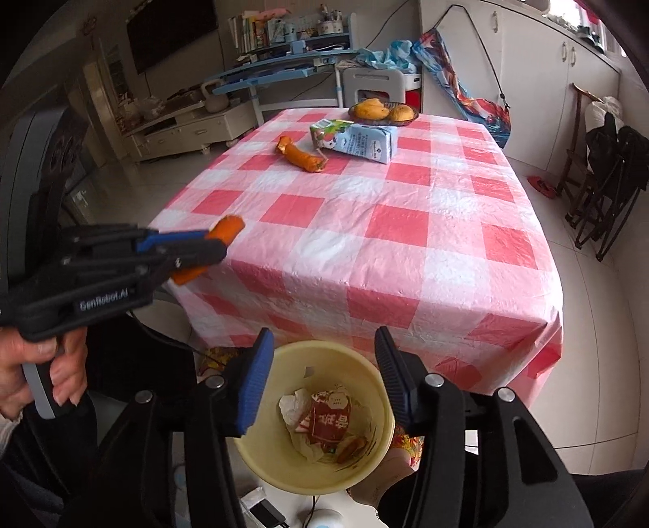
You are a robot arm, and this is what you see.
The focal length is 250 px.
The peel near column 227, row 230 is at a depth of 163mm.
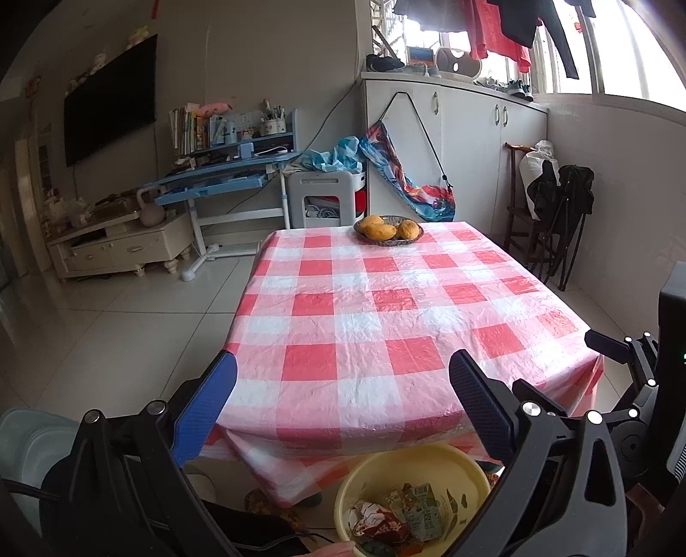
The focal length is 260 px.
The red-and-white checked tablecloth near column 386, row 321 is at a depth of 323mm.
